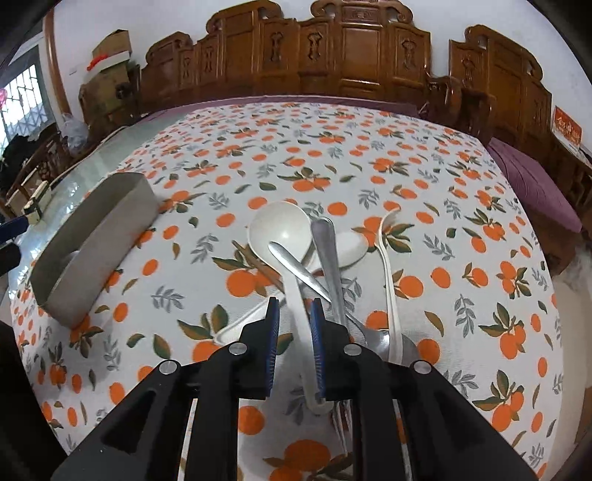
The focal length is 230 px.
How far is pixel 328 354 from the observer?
0.253 feet

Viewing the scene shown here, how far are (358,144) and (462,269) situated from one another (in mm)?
252

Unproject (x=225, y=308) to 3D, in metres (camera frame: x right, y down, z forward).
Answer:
(-0.054, 0.046, 0.170)

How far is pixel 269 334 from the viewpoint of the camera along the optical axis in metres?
0.088

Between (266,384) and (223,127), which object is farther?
(223,127)

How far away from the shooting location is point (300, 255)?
182 millimetres

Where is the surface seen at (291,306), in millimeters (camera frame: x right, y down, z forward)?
(-2, 38, 150)

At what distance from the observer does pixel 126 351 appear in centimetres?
14.4

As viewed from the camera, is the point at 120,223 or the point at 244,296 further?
the point at 120,223

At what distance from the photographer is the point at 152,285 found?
187 millimetres

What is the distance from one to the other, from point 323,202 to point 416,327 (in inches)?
6.15

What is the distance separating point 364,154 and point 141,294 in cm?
33.7

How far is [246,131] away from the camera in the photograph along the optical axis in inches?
15.78

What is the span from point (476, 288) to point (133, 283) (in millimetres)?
334

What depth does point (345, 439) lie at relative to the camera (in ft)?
0.339

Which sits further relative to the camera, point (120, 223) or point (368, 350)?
point (120, 223)

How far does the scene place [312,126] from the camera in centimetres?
39.0

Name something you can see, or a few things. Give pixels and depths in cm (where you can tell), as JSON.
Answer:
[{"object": "purple cushion", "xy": [533, 185]}, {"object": "white plastic spoon", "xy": [389, 281], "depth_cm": 17.1}, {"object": "white ladle spoon", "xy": [281, 233], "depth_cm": 19.4}]
